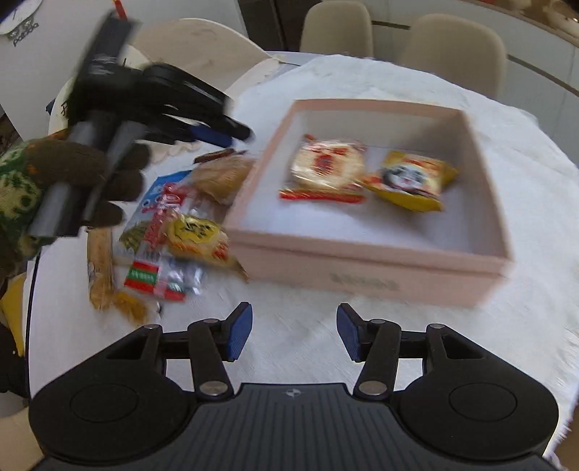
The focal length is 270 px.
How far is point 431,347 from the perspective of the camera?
0.072 meters

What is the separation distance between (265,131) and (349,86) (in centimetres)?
18.5

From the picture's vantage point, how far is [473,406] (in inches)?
1.74

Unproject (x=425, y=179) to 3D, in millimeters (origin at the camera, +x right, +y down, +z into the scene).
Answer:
(120, -61, 218)

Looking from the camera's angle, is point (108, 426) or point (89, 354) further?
point (89, 354)

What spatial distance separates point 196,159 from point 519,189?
40.0 centimetres

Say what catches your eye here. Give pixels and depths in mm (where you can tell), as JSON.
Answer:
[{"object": "white tablecloth", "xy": [535, 188]}, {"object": "yellow panda snack pack", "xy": [409, 179], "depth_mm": 223}, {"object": "pink open box", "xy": [362, 249], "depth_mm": 157}, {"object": "red-and-white rice cracker pack", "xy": [325, 170], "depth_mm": 256}]

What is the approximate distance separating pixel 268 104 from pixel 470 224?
0.369 m

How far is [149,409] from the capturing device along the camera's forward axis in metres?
0.046

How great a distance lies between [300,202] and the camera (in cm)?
26.8

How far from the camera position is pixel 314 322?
19.9 centimetres

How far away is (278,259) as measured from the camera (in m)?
0.189

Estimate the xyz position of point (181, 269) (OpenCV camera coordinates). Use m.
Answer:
(-0.108, 0.022, 0.243)

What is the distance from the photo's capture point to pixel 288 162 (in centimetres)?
27.7

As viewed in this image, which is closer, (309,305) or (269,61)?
(309,305)

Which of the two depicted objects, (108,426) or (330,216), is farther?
(330,216)

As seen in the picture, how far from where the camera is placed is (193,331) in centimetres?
8.3

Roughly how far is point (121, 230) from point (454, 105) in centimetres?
52.7
